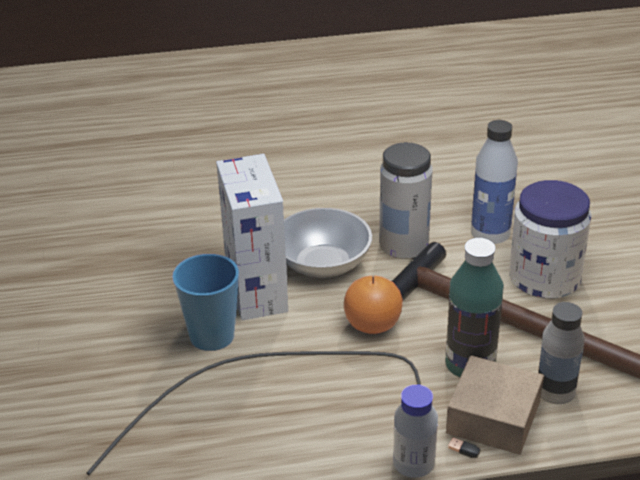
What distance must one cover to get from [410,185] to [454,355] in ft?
0.73

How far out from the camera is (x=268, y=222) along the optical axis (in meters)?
1.22

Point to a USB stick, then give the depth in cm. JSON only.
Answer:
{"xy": [464, 448], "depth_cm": 112.1}

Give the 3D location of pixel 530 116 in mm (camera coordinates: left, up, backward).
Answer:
(-313, 183, -1651)

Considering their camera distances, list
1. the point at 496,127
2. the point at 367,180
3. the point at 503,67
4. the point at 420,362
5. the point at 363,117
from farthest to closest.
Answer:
1. the point at 503,67
2. the point at 363,117
3. the point at 367,180
4. the point at 496,127
5. the point at 420,362

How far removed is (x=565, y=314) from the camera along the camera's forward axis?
1.13 meters

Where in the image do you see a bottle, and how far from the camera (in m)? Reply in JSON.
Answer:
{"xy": [415, 432], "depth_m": 1.066}

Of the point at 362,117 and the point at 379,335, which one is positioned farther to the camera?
the point at 362,117

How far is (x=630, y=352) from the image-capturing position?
3.951ft

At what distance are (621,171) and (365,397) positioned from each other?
562 millimetres

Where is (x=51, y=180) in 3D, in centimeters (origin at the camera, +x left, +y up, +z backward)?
(37.2, 8.2, -154.2)

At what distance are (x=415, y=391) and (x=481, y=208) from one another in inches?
14.83

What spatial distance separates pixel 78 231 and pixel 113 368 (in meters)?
0.27

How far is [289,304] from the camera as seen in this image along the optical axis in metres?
1.32

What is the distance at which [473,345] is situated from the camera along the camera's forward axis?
3.875 feet

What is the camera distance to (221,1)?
3.75 metres

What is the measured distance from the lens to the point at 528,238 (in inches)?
50.15

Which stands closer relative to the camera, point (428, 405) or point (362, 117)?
point (428, 405)

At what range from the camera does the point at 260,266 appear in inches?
49.47
